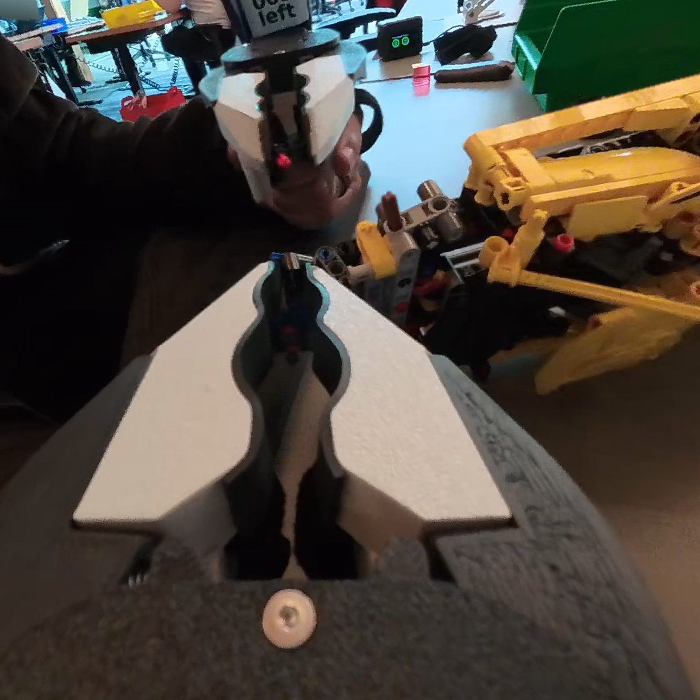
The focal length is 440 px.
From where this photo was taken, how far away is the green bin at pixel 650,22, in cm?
41.3
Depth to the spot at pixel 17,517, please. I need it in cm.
6.1
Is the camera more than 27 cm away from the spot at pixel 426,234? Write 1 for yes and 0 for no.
0
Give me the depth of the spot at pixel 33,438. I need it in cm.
33.8
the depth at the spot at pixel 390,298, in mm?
163
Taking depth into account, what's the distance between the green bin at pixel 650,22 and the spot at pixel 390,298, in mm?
456
